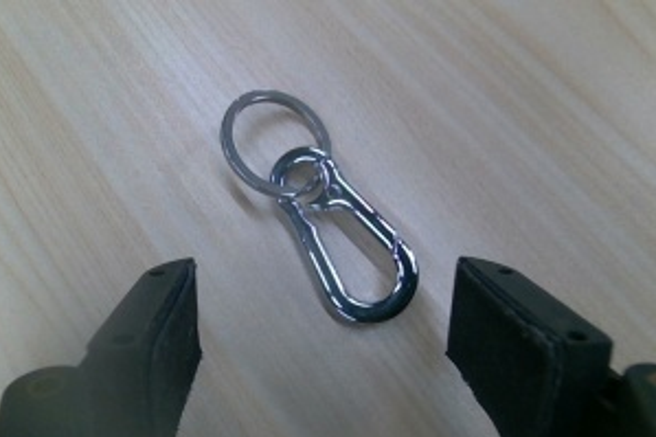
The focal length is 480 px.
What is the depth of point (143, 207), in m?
0.13
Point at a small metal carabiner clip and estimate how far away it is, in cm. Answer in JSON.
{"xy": [338, 198], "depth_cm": 12.6}
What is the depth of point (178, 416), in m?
0.08
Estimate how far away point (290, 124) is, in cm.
13.3
